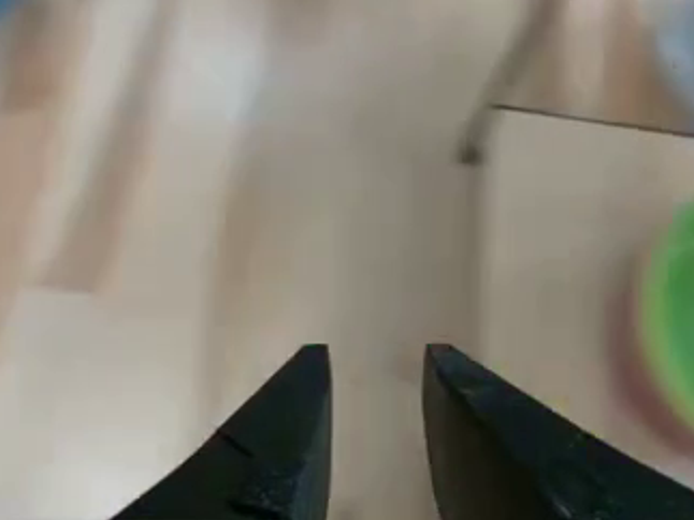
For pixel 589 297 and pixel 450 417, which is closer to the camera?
pixel 450 417

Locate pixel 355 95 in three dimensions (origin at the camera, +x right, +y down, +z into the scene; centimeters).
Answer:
(0.4, -8.8, 37.6)

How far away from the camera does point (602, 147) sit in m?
0.327

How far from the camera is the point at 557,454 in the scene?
72 millimetres

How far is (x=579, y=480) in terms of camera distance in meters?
0.066

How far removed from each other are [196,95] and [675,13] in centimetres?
27.9

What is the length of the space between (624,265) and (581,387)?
6.0cm

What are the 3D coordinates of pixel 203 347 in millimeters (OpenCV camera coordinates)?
(-68, 41, 325)

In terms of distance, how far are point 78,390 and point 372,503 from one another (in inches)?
5.61

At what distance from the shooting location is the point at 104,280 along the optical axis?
0.331 metres

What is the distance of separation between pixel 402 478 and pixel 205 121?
0.667 feet

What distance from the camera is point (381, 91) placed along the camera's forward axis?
0.378 metres

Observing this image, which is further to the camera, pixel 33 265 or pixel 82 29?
pixel 82 29

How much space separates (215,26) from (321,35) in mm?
58

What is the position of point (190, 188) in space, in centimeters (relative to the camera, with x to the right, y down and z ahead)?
(-7.9, -3.6, 35.0)

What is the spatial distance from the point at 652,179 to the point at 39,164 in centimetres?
29.6

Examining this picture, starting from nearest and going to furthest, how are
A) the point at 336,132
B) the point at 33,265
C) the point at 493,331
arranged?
1. the point at 493,331
2. the point at 33,265
3. the point at 336,132

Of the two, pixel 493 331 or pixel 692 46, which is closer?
pixel 493 331

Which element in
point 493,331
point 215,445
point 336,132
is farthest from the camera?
point 336,132

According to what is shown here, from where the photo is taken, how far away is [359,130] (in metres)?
0.370

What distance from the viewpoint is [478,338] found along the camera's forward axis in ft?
0.972

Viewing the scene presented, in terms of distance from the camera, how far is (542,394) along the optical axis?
28.9 cm

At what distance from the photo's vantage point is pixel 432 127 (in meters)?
0.374
